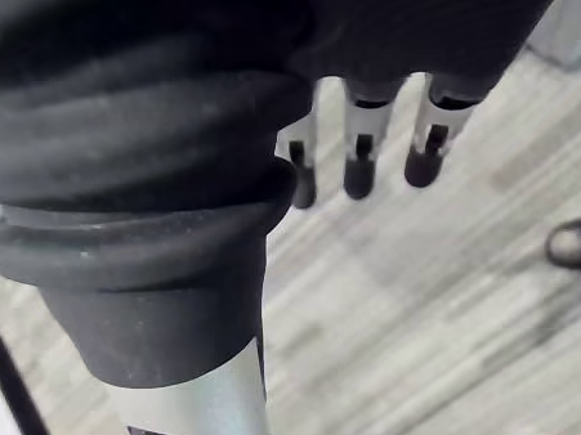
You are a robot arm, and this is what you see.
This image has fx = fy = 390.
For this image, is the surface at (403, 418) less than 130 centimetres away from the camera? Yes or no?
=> yes
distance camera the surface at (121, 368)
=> 6.5 centimetres
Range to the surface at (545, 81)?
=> 50.2 centimetres
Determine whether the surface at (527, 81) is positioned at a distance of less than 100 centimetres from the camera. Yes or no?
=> yes
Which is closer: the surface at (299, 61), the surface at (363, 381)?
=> the surface at (299, 61)
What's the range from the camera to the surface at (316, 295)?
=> 62.0 centimetres
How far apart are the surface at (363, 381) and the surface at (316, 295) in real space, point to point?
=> 15.0 centimetres
